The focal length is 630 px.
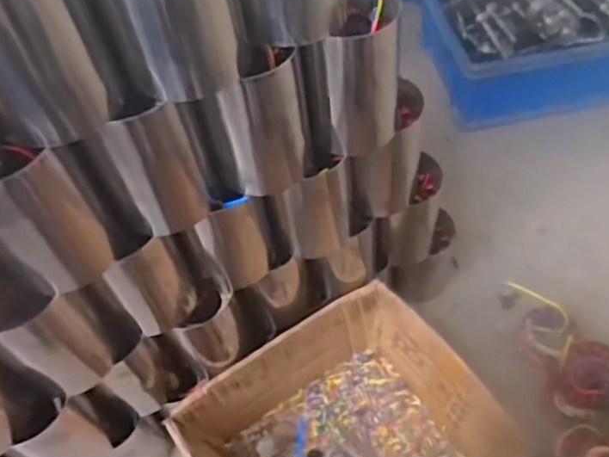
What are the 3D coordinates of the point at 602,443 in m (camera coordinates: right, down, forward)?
(0.357, 0.258, 0.690)

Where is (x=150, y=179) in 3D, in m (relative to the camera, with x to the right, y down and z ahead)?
(-0.118, -0.038, 0.530)

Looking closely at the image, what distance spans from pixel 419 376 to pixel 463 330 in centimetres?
12.8

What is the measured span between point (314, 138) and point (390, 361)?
385 millimetres

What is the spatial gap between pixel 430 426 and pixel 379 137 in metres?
0.398

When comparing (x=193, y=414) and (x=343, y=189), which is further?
(x=193, y=414)

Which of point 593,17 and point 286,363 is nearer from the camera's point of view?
point 286,363

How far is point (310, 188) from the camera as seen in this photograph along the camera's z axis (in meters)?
0.619

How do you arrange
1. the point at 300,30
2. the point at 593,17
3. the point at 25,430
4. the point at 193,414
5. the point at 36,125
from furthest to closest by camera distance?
the point at 593,17 > the point at 193,414 > the point at 25,430 > the point at 300,30 > the point at 36,125

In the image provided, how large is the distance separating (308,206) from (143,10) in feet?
0.869

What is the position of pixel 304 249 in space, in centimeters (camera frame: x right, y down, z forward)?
(0.2, 2.3, 69.7)

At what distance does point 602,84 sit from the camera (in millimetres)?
1061

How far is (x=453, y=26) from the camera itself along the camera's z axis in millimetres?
1072

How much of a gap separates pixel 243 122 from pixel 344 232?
20.9 centimetres

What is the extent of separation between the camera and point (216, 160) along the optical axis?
1.816ft

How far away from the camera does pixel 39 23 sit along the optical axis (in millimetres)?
405

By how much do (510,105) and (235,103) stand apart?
74.0 cm

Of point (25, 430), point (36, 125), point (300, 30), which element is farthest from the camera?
point (25, 430)

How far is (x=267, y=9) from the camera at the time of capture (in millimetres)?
473

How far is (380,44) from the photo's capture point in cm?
52.3

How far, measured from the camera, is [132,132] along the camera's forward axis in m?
0.489

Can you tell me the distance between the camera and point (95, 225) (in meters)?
0.526

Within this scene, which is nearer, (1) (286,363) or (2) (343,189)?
(2) (343,189)
